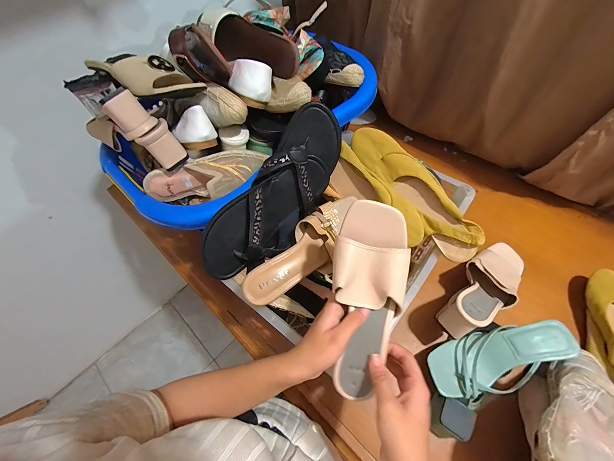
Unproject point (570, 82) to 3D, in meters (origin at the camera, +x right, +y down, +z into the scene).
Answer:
(0.472, -0.265, 0.481)

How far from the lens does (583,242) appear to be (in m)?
0.619

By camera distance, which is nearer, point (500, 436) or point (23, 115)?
point (500, 436)

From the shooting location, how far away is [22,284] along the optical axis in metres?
1.041

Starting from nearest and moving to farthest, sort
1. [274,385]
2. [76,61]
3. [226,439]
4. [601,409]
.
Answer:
[226,439], [274,385], [601,409], [76,61]

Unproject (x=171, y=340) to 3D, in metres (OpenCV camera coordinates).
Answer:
(-0.695, 0.562, 1.380)

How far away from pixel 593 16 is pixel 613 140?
8.62 inches

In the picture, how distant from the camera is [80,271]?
3.858ft

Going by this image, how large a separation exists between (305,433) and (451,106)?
28.61 inches

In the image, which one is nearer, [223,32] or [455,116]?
[223,32]

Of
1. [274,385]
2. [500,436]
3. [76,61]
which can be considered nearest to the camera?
[274,385]

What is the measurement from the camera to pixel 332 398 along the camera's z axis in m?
0.493

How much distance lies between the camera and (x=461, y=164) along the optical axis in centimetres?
75.4

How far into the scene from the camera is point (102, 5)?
0.581 m

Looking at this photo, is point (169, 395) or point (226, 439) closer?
point (226, 439)

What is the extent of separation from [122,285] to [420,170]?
1.440m

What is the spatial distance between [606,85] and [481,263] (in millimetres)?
359

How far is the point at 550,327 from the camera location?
0.443 metres

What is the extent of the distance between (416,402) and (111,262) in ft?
4.589

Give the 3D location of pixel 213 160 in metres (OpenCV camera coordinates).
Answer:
(-0.167, -0.125, 0.483)

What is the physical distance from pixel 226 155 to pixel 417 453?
49.0cm

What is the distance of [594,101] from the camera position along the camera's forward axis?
480 millimetres

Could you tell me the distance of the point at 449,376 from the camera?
17.79 inches
